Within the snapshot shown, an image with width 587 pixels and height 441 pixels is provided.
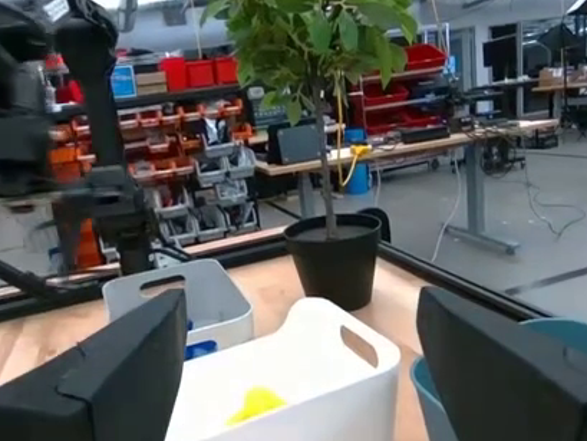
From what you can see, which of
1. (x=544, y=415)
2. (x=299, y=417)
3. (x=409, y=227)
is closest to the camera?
(x=544, y=415)

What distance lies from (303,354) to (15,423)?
40.3cm

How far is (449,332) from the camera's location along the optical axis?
0.093m

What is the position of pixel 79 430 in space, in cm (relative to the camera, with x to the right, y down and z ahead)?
(-2.6, 2.5, 5.4)

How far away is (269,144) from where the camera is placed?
251.2 centimetres

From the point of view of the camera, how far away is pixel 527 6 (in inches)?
195.10

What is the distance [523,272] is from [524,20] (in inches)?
134.52

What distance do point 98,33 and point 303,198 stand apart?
2218 millimetres

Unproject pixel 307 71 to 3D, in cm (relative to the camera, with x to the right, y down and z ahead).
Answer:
(1.5, -17.1, 53.8)

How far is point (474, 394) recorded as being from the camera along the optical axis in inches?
3.37

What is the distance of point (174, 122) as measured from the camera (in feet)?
7.384

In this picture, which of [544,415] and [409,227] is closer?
[544,415]

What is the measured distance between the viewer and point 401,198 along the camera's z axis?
4548 millimetres

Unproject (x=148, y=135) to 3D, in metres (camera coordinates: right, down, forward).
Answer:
(-0.718, -0.417, 2.237)

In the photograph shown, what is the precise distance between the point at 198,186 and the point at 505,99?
3.622 metres

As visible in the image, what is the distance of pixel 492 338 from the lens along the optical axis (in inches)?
3.18

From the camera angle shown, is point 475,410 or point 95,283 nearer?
point 475,410

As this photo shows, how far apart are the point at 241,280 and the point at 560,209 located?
356.6 centimetres

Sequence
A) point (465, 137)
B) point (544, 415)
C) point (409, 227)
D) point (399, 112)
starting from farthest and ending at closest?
point (399, 112) → point (409, 227) → point (465, 137) → point (544, 415)

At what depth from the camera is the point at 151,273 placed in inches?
21.89

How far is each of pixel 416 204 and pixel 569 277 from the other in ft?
6.202

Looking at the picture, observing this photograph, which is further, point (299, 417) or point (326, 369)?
point (326, 369)

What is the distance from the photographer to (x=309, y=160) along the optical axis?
2507 mm
